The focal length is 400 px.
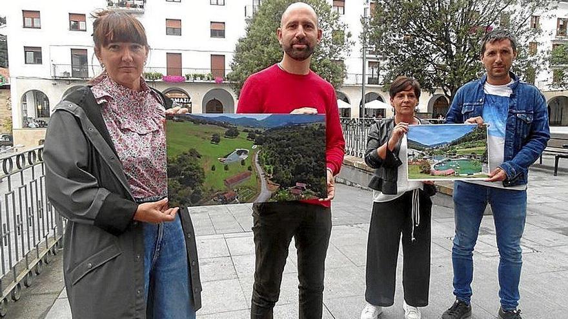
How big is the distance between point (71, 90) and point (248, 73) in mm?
21574

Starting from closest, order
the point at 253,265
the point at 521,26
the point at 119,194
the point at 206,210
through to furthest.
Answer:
the point at 119,194
the point at 253,265
the point at 206,210
the point at 521,26

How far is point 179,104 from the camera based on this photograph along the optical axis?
6.56ft

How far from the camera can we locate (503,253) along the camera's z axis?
113 inches

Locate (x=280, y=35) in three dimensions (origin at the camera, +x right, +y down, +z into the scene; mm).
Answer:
(-20, -704, 2248)

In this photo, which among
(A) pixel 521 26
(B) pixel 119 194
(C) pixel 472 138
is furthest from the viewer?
(A) pixel 521 26

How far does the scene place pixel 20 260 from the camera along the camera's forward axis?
3734 mm

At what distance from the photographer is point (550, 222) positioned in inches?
230

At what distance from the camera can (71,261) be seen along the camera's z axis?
63.5 inches

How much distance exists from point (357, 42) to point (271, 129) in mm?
32152

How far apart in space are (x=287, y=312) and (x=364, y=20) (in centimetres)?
1064

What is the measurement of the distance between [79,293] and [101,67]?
3.17 feet

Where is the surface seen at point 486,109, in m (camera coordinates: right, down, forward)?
(1.45, -0.36, 2.85)

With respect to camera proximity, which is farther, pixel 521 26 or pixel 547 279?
pixel 521 26

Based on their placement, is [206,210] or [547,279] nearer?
[547,279]

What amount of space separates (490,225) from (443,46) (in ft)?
21.3

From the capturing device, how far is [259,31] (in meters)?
21.5

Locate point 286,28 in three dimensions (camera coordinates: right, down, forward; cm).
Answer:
(1, -71, 215)

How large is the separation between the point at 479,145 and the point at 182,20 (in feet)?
106

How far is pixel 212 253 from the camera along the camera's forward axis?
4.45 meters

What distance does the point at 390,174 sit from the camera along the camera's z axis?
2.78 m

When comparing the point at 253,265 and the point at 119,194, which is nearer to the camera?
the point at 119,194

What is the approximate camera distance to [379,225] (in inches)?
116
